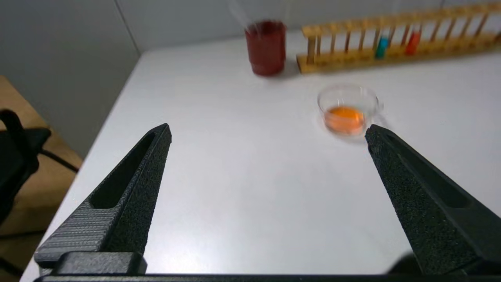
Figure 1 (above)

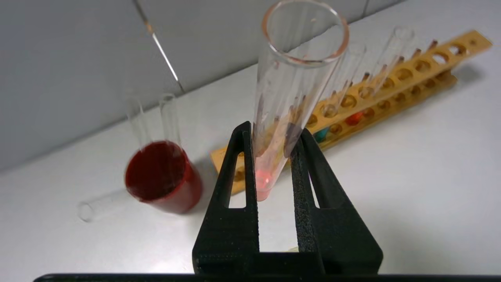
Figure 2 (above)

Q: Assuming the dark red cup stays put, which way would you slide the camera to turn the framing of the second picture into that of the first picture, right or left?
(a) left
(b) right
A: a
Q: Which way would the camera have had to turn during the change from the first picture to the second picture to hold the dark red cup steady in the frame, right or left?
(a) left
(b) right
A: a
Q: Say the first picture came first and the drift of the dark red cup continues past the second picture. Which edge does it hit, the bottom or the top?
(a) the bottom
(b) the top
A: a
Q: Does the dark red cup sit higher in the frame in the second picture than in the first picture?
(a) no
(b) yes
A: a
